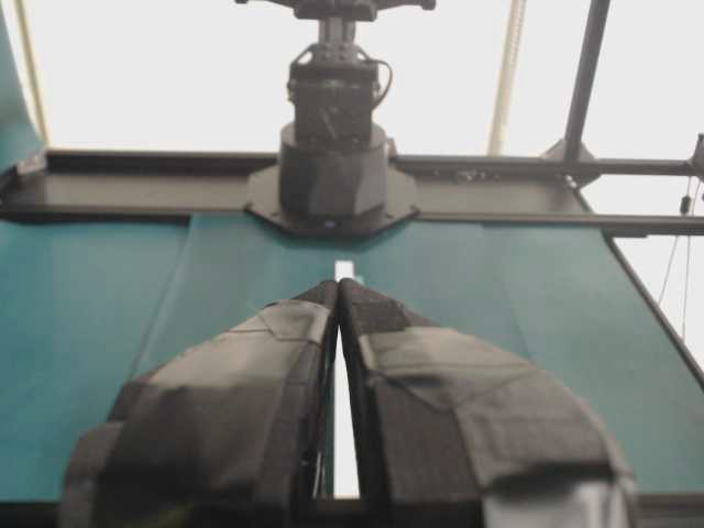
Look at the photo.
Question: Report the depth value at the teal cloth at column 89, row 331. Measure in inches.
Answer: approx. 23.0in

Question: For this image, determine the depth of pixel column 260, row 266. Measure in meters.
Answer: approx. 0.658m

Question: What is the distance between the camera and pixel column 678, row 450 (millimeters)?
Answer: approx. 468mm

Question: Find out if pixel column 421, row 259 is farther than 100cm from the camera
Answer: no

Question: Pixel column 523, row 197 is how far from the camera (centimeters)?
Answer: approx. 84.2cm

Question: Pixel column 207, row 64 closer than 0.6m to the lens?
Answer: no

